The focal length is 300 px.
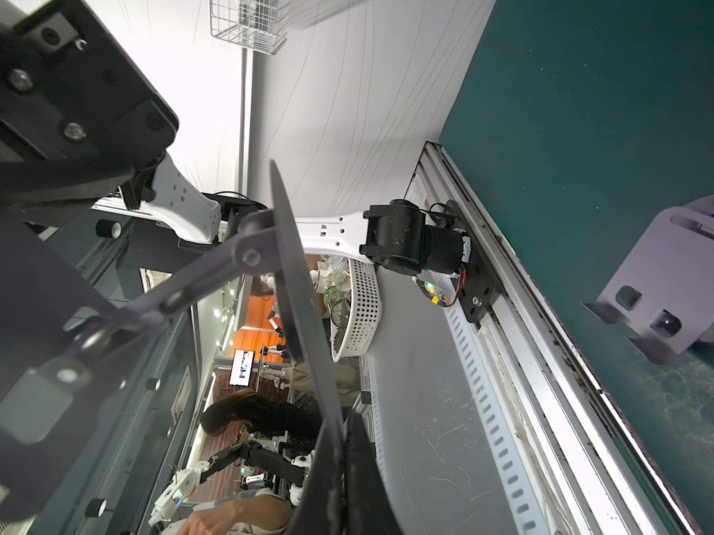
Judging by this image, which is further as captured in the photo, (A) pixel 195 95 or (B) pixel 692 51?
(A) pixel 195 95

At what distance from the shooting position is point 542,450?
0.916 feet

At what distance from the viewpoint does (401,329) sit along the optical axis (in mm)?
602

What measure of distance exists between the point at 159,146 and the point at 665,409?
1.084 feet

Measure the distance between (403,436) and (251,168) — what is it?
589 millimetres

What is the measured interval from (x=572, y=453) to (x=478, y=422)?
112mm

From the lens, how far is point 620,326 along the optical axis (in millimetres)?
233

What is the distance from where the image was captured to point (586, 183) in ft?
0.882

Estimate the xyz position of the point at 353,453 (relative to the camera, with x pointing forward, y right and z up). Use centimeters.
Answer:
(7.4, -0.1, -4.1)

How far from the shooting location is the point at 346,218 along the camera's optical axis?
416 millimetres

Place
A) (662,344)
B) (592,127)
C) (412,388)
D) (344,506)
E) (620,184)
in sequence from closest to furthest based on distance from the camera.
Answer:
(344,506), (662,344), (620,184), (592,127), (412,388)

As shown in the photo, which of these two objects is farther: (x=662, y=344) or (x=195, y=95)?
(x=195, y=95)

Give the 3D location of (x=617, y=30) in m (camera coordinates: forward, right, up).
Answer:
(0.256, 0.212, 0.182)

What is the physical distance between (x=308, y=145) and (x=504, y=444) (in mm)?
579

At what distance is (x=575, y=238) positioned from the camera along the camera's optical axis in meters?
0.274

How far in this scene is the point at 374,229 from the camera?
0.411 m

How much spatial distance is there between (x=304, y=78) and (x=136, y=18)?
11.07 inches

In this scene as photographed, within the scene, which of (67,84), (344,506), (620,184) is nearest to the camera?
(344,506)

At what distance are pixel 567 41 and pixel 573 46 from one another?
1.2 cm

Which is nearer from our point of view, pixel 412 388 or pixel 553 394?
pixel 553 394

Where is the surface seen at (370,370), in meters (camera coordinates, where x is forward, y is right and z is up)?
(0.743, 0.032, -0.230)

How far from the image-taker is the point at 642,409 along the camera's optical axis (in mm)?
215

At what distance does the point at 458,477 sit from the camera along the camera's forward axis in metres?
0.385
